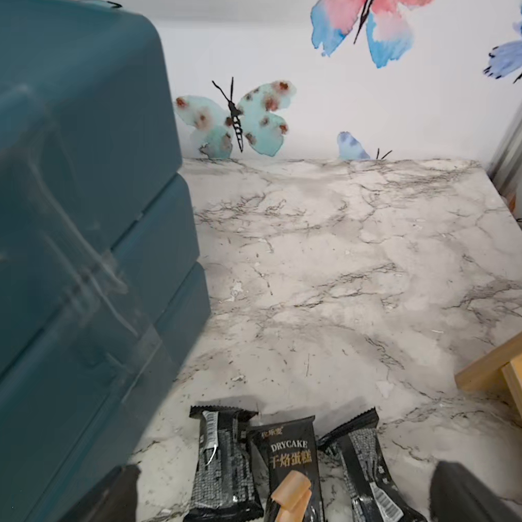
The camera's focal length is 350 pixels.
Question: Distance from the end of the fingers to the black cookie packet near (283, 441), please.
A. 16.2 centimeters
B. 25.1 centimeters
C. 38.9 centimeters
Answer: A

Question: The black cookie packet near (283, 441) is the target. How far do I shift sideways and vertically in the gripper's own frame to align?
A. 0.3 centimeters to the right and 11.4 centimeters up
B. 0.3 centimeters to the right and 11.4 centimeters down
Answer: B

